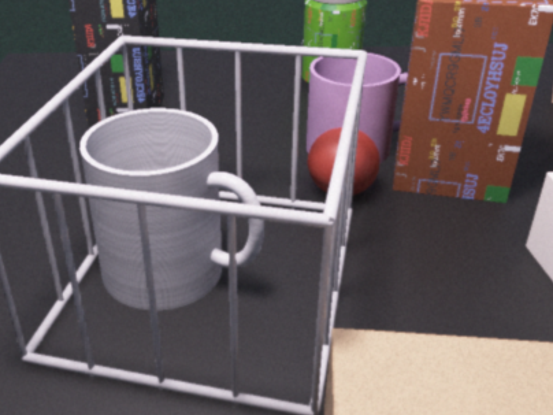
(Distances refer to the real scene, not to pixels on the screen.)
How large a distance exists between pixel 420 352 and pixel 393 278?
14.5 cm

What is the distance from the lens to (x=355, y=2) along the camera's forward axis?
0.69 metres

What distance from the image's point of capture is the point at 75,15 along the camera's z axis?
58.0 centimetres

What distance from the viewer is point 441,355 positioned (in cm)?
33.0

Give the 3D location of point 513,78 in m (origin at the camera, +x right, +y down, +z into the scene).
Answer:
(0.175, -0.095, 0.498)

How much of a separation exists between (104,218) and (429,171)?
28.0 centimetres

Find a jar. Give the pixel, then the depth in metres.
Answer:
(334, 15), 0.687 metres

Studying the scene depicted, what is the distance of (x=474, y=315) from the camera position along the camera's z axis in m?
0.45

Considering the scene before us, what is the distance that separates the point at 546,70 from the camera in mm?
790

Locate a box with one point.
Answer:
(470, 85)

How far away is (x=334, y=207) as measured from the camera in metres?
0.30

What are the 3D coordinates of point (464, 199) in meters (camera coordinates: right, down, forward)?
(0.156, -0.007, 0.561)

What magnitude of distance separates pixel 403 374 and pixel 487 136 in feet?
0.88

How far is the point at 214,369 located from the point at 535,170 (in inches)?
14.21

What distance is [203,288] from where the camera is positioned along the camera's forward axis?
0.45 meters

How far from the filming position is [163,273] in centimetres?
42.3
